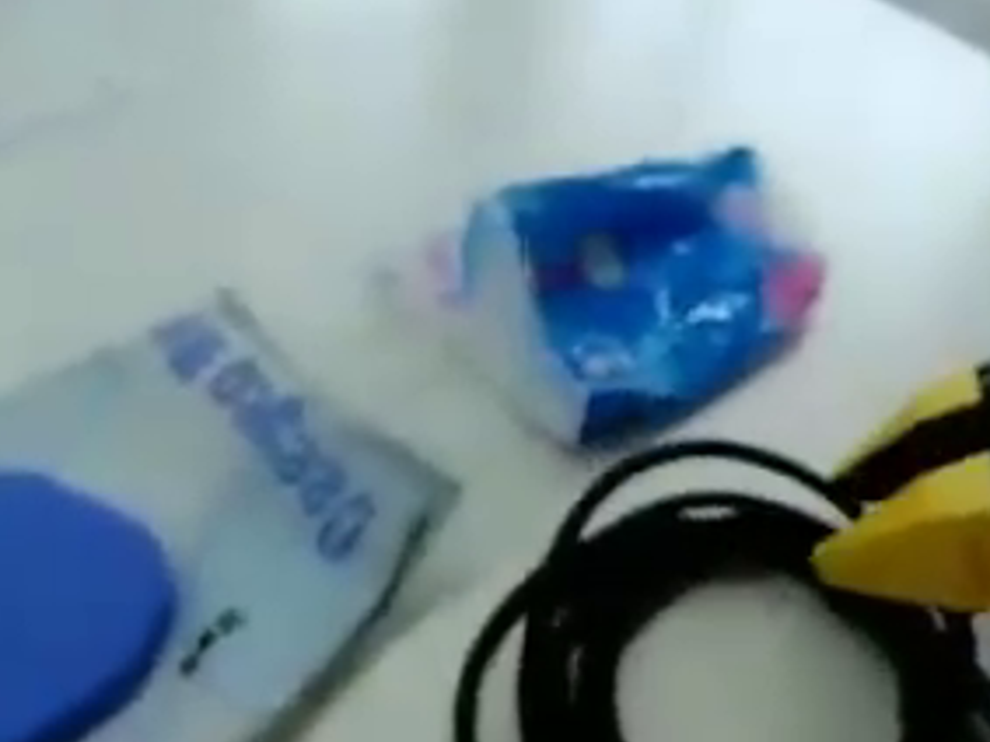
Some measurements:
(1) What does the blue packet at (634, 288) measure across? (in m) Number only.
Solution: 0.077
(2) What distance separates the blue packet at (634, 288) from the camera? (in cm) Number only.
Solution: 22.6
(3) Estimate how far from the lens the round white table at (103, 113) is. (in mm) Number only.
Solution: 290
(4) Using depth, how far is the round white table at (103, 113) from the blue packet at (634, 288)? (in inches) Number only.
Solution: 11.4
